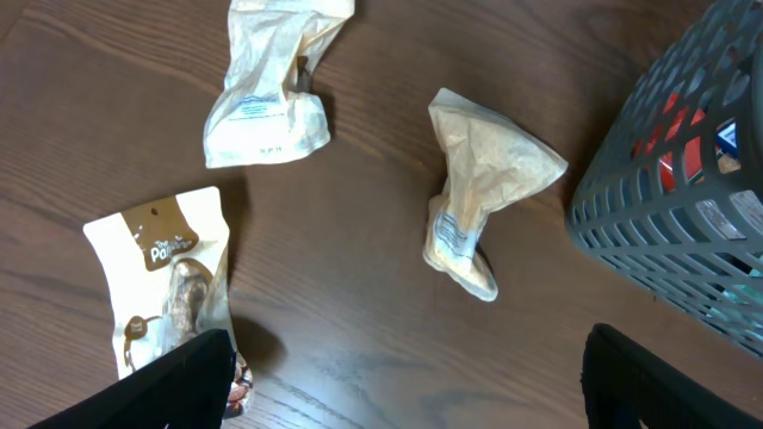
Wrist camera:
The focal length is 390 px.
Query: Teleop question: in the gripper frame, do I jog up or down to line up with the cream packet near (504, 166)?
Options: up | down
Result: down
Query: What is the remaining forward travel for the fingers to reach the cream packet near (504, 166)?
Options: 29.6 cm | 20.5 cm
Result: 29.6 cm
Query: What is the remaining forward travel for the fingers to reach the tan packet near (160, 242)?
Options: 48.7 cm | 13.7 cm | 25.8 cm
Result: 25.8 cm
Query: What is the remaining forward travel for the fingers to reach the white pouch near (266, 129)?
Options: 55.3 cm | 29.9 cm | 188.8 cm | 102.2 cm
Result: 29.9 cm
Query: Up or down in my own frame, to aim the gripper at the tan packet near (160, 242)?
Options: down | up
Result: down
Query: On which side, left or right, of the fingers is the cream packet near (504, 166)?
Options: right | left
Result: right
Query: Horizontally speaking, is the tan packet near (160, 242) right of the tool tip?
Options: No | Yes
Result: No
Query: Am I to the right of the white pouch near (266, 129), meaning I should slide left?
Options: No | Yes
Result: Yes
